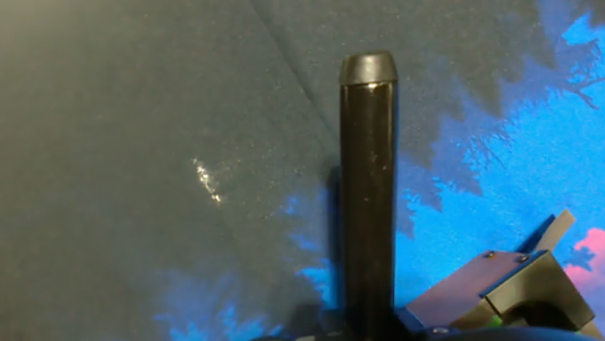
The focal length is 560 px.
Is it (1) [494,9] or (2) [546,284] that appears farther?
(1) [494,9]

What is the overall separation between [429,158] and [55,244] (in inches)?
9.15

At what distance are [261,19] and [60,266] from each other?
19.3 cm

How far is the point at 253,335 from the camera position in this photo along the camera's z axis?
0.33 m

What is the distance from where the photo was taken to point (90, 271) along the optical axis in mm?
328

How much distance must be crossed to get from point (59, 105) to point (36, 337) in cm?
13.9

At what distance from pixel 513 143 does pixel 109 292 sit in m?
0.26

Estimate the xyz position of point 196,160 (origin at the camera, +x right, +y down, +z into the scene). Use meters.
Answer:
(-0.065, -0.006, 0.341)

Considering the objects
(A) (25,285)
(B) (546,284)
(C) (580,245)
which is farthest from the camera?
(C) (580,245)

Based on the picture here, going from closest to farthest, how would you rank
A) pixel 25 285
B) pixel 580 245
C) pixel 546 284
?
pixel 546 284, pixel 25 285, pixel 580 245

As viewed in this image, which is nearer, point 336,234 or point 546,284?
point 546,284

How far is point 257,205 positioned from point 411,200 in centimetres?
9.4

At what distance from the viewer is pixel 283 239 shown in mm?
340

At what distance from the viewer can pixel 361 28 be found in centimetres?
35.8

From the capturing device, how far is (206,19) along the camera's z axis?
0.35 m

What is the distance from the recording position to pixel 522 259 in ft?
0.95

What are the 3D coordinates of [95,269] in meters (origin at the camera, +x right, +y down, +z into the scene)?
(-0.123, 0.059, 0.329)

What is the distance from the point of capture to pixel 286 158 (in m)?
0.35

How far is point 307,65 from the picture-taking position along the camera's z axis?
0.35 metres

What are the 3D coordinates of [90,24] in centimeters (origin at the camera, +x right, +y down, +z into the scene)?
(-13.0, -9.0, 34.5)

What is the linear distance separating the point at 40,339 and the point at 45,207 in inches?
3.03

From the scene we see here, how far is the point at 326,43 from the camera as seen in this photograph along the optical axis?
35.5 centimetres
